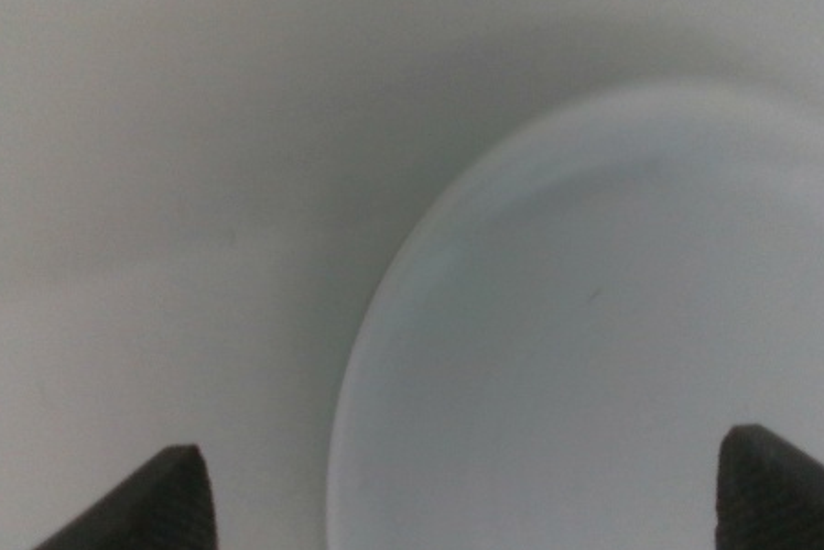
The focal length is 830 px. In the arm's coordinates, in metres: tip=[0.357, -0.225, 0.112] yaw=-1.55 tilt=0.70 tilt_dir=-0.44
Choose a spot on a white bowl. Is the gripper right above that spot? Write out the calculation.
White bowl: at (663, 362)
Going straight down, the gripper lands at: (348, 506)
Offset right in the image ≈ 0.085 m
Offset up in the image ≈ 0.035 m
Image right, in the arm's axes = (cos(yaw), sin(yaw)) = (cos(-1.55), sin(-1.55)) = (0.021, -1.000)
Image up, in the arm's axes = (-sin(yaw), cos(yaw)) = (1.000, 0.021)
Move = offset right * image right + offset up * image up = 0.085 * (0.021, -1.000) + 0.035 * (1.000, 0.021) = (0.037, -0.084) m
Target = tip + move = (0.357, -0.225) + (0.037, -0.084) = (0.394, -0.309) m
Distance to move = sqrt(0.037^2 + (-0.084)^2) = 0.092 m
Lined up (within 0.02 m)? 0.092 >= 0.02, so no
